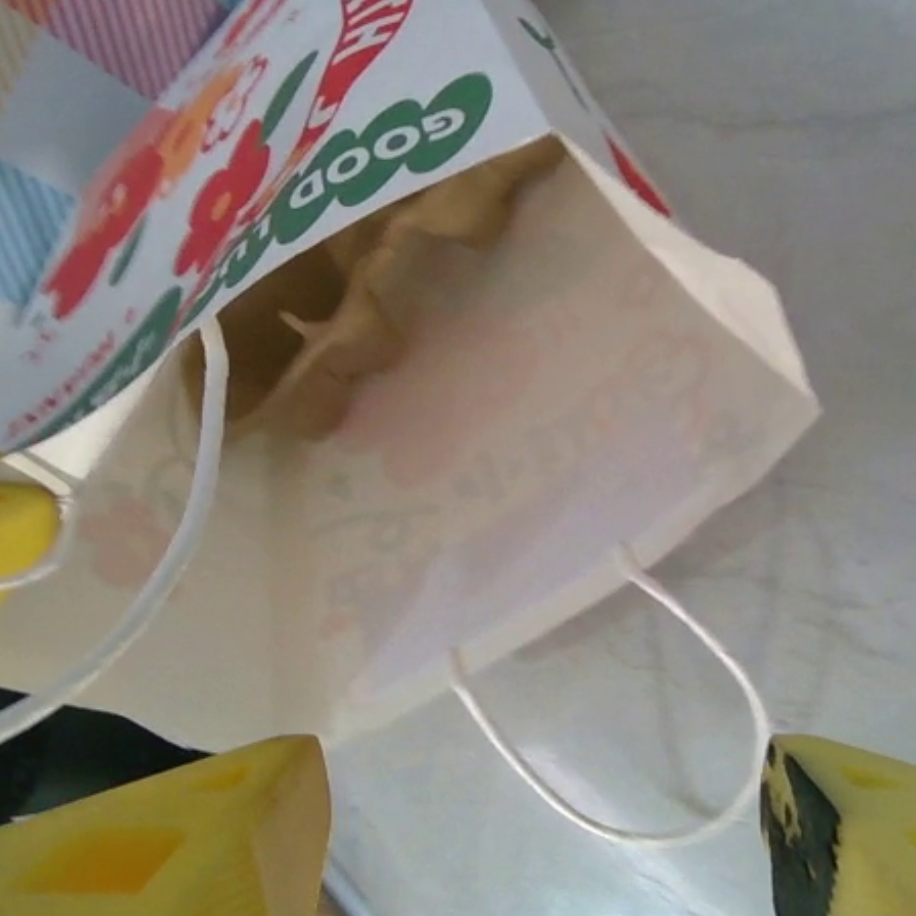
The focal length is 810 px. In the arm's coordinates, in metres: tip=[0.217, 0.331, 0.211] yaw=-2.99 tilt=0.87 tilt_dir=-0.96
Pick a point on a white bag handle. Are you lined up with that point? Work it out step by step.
White bag handle: pixel (688, 837)
Going straight down, the gripper lands at: (832, 737)
Error right in the picture ≈ -0.050 m
Error up in the picture ≈ -0.032 m
Picture right, in the arm's axes = (cos(yaw), sin(yaw)) = (cos(-2.99), sin(-2.99)) = (-0.989, -0.151)
Picture up, in the arm's axes = (-sin(yaw), cos(yaw)) = (0.151, -0.989)
Move = error right × picture right + error up × picture up = -0.050 × (-0.989, -0.151) + (-0.032) × (0.151, -0.989) = (0.045, 0.039) m
Target = tip + move = (0.217, 0.331) + (0.045, 0.039) = (0.262, 0.370) m
Length of the move = √(0.045² + 0.039²) = 0.060 m
Lined up (within 0.02 m)? 0.060 ≥ 0.02, so no
